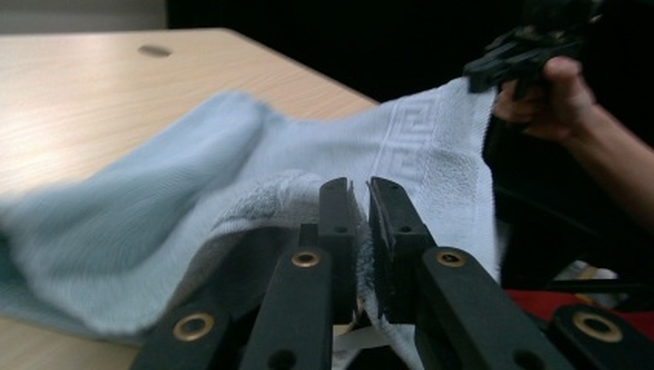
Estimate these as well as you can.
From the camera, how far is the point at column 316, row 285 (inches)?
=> It's roughly 2.5 inches from the lens.
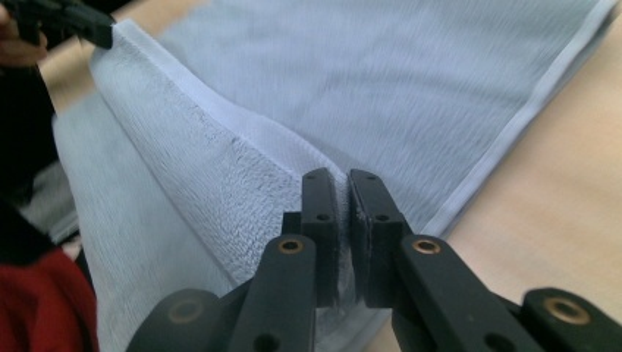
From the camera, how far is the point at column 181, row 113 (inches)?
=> It's roughly 8.6 inches from the lens.
